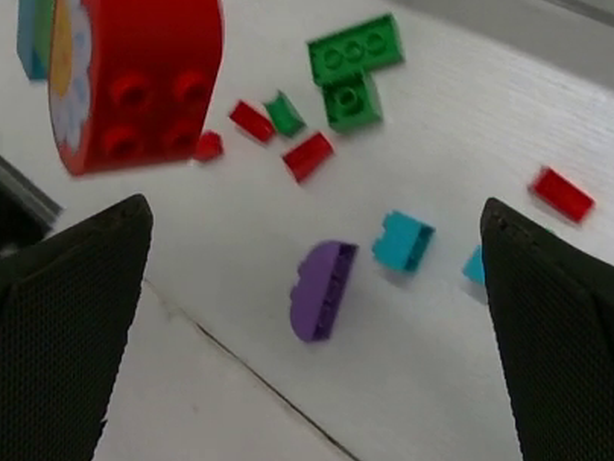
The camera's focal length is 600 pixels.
If this photo were printed on clear film and viewed from the back, would the teal lego at [397, 250] be on the left or right of the red rounded lego at [137, 28]? -> left
Bucketing x into two bins where bin 0 is the right half, which does the red rounded lego at [137, 28] fall in, column 0 or column 1? -> column 1
To focus on the red rounded lego at [137, 28] instead of the green brick at [363, 47], should a photographer set the lens farther or nearer? -> nearer
